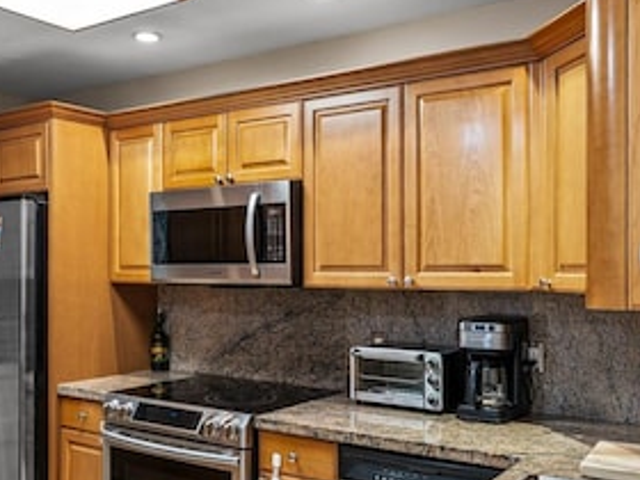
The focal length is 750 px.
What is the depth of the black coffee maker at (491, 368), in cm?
262.5
